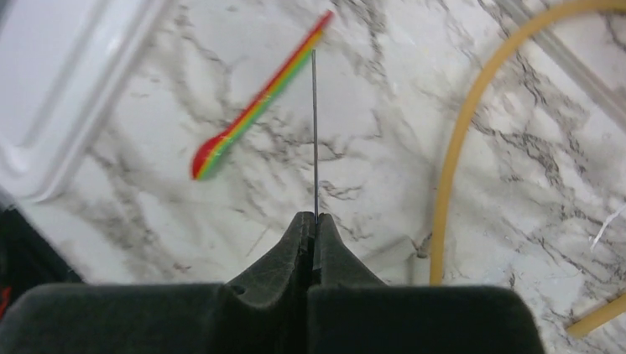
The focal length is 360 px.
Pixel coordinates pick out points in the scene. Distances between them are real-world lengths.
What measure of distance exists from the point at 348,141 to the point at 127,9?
17.1cm

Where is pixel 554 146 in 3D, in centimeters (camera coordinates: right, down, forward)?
(13.9, -1.8, 20.1)

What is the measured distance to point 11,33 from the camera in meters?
0.268

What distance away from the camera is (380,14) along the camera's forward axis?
21.6cm

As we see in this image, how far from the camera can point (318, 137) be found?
0.237 metres

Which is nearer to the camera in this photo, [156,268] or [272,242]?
[272,242]

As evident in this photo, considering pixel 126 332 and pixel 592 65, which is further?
pixel 592 65

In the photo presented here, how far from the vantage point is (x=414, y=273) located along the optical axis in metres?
0.233

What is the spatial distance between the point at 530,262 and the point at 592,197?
0.167 feet

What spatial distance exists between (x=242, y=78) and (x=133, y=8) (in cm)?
8.5

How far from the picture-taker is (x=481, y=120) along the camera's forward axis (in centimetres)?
21.0

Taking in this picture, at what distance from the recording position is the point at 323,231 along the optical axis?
0.388 feet

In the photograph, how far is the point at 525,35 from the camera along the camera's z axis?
19.1 cm

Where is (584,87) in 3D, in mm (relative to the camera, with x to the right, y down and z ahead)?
(151, -50, 193)

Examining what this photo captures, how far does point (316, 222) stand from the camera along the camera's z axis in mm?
128

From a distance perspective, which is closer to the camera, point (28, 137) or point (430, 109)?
point (430, 109)

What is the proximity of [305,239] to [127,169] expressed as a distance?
217 millimetres

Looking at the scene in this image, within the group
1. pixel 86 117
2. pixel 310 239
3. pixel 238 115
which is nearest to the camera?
pixel 310 239

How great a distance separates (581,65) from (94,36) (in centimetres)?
30.6

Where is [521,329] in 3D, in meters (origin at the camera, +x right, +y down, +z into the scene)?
(0.018, 0.013, 0.030)

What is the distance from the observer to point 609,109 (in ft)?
0.629

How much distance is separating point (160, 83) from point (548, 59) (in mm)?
248

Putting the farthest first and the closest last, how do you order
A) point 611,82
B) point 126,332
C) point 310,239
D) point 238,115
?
point 238,115
point 611,82
point 310,239
point 126,332
